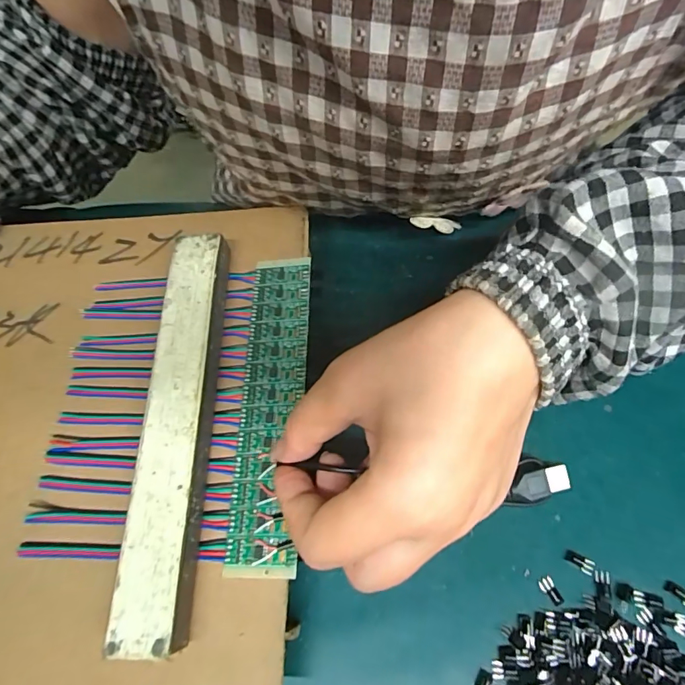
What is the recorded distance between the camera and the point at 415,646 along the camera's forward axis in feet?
0.66

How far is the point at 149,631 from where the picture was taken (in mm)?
168

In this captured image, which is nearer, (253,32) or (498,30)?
(498,30)

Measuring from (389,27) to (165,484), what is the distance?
7.88 inches

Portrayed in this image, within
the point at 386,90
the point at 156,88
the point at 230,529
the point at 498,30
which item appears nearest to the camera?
the point at 498,30

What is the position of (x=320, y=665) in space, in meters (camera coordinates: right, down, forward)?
(-0.010, 0.149, 0.203)

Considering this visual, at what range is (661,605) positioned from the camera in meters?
0.20

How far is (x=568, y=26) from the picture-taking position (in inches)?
5.46

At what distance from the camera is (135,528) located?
0.19 m

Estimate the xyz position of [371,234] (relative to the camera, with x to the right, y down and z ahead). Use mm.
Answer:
(20, -75, 306)

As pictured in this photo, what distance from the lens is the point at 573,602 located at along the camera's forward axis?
0.20 meters

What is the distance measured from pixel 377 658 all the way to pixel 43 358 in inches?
9.22

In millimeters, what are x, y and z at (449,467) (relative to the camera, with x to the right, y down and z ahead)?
(35, 41, 142)

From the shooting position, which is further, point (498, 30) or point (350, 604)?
point (350, 604)

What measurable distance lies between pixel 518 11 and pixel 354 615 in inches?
9.88

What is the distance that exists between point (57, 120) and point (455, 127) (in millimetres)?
268

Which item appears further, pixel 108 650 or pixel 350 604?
pixel 350 604

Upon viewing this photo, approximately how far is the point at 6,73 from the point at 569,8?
1.002 ft

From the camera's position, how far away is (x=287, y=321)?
0.794 feet

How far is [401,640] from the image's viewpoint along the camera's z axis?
0.665ft

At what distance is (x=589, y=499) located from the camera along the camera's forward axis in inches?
8.74

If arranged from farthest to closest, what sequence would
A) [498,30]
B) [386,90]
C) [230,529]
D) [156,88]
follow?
[156,88] → [230,529] → [386,90] → [498,30]

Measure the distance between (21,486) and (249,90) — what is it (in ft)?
0.71
